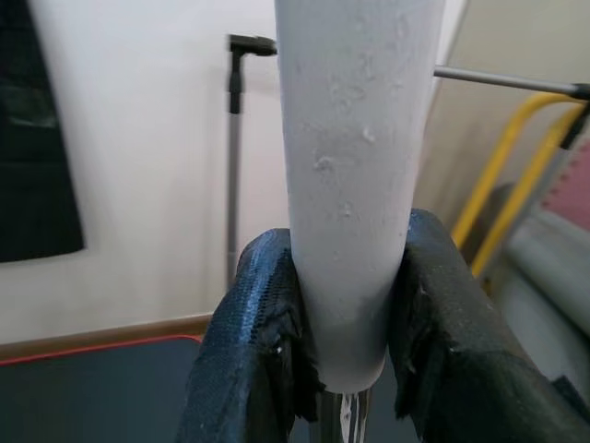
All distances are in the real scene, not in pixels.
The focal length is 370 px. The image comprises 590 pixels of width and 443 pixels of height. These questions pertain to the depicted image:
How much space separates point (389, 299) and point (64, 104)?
0.696m

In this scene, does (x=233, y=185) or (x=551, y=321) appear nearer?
(x=233, y=185)

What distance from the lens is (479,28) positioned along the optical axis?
80.8 cm

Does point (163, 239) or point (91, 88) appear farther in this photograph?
point (163, 239)

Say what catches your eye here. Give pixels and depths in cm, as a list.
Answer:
- white broom grip (355, 175): 5.8 cm

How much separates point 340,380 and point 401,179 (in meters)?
0.049

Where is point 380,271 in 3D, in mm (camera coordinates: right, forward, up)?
(15, 68, -10)

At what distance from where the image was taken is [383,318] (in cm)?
7.6

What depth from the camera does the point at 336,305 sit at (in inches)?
2.82

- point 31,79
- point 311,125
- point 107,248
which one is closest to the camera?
point 311,125

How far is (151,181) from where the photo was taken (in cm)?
76.2

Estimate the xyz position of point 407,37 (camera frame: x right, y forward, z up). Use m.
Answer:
(0.021, 0.069, 0.033)

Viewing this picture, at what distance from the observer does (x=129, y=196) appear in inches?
30.13

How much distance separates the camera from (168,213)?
0.815 meters

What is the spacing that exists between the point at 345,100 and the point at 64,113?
695 mm

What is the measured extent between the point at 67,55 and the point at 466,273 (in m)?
0.678

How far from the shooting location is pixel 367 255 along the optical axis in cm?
6.4

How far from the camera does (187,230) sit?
0.854 m
